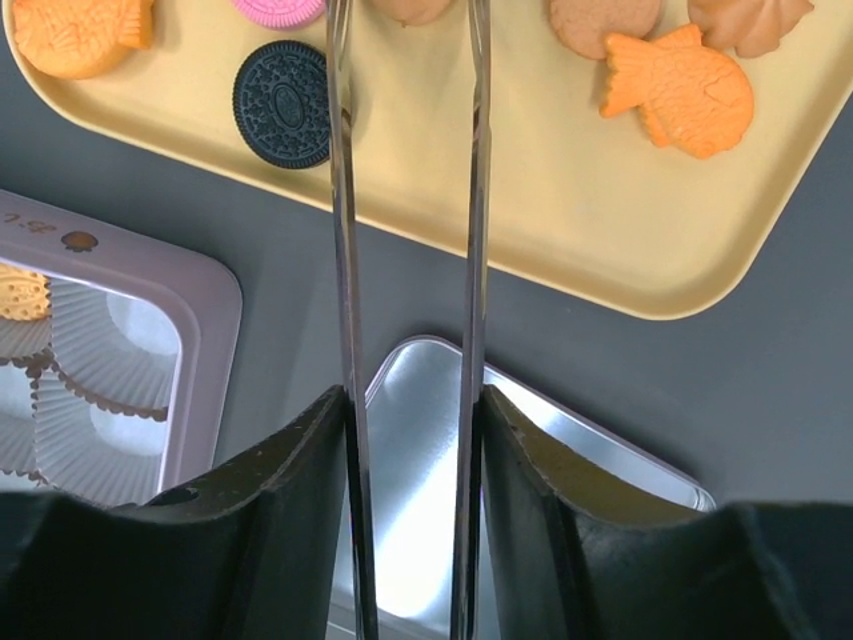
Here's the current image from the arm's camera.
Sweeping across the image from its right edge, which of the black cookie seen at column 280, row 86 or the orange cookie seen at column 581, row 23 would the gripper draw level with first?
the orange cookie
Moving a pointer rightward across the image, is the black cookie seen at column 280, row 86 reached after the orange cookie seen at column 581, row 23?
no
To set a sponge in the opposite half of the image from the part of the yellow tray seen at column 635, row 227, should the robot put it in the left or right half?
left
